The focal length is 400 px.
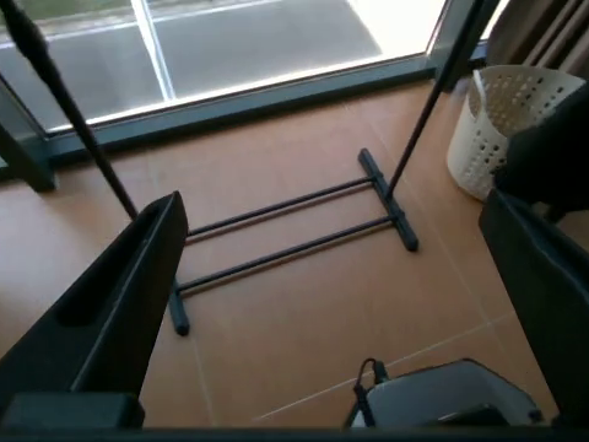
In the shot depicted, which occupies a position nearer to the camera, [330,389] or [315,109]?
[330,389]

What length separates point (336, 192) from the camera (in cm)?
158.2

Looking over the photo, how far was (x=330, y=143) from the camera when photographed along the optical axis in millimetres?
1716

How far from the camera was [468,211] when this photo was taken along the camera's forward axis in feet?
5.073

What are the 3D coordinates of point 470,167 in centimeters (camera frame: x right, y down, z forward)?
(63.8, -19.3, 142.5)

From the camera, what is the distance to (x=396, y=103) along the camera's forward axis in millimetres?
1843

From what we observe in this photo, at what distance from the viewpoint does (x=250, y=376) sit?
1.246 metres

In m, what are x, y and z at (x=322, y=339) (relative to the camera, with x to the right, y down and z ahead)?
(0.092, 0.388, 1.305)

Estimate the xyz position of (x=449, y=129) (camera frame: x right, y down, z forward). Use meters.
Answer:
(0.684, -0.402, 1.736)

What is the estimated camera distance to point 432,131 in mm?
1725

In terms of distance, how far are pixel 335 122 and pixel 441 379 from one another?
3.852ft

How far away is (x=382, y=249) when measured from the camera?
146.7cm

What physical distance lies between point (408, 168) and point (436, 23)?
28.11 inches

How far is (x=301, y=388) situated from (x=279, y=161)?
0.877 meters

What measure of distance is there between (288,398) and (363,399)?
0.369 m

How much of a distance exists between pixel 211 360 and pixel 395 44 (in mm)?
1601

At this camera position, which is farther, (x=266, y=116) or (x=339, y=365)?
(x=266, y=116)

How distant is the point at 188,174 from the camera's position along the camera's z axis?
1.600m

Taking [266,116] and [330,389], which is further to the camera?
[266,116]

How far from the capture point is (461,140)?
1.437m

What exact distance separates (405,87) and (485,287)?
101.6cm
